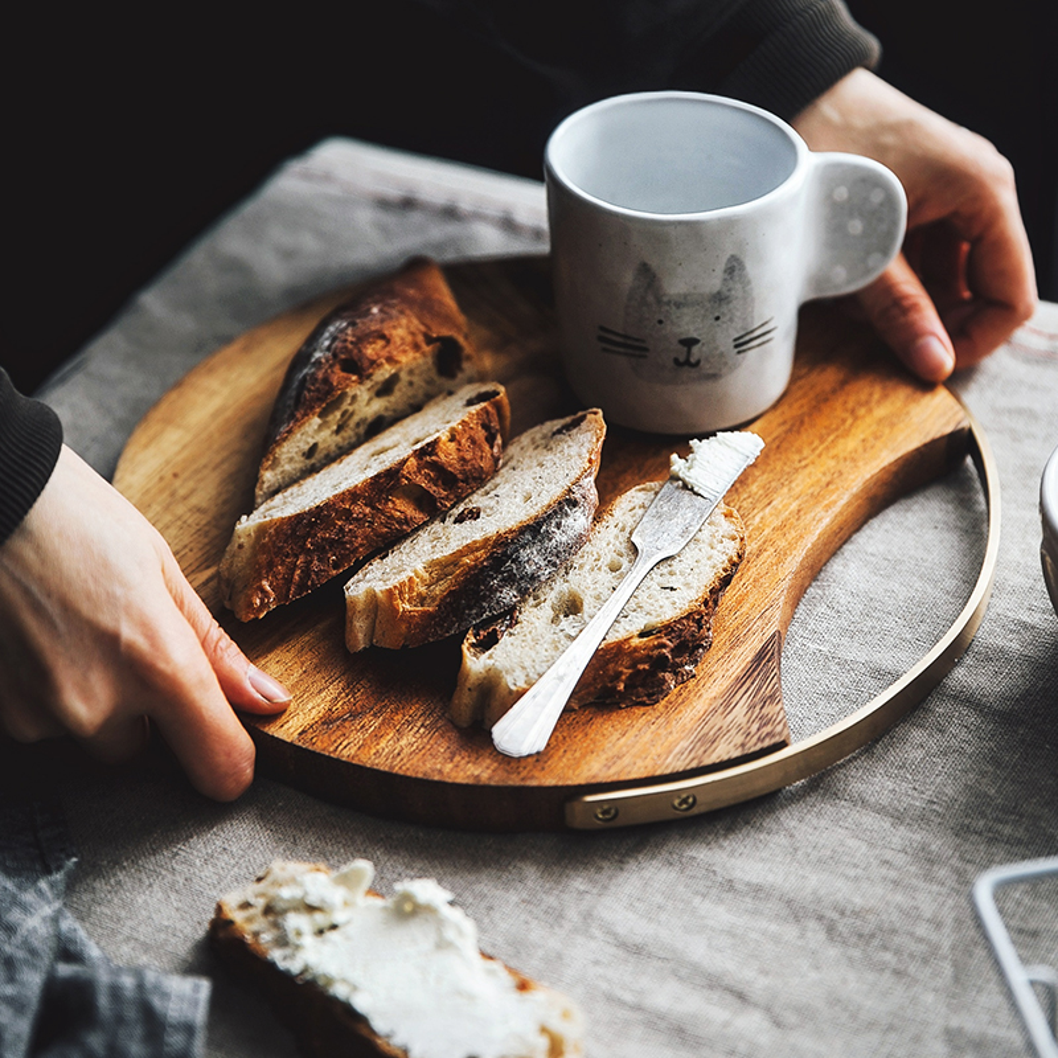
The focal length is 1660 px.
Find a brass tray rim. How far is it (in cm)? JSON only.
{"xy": [831, 735], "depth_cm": 53.9}
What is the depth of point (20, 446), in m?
0.53
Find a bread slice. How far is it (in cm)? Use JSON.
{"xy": [636, 631], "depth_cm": 54.6}
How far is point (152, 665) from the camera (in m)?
0.53
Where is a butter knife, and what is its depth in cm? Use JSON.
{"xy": [651, 550], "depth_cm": 57.3}
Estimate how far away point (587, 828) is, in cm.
53.4
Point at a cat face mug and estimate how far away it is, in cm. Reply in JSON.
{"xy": [701, 253], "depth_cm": 59.6}
